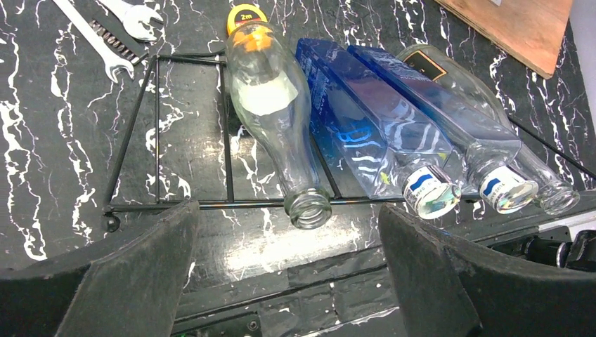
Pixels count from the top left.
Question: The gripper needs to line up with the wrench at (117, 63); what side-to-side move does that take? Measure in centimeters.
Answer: I'd say 22.2 cm to the left.

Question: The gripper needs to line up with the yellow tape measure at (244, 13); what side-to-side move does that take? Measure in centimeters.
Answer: I'd say 6.4 cm to the left.

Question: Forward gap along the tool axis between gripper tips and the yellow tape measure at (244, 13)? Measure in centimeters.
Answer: That'd be 35.8 cm.

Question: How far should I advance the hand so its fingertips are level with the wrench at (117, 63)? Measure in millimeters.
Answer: Still 271 mm.

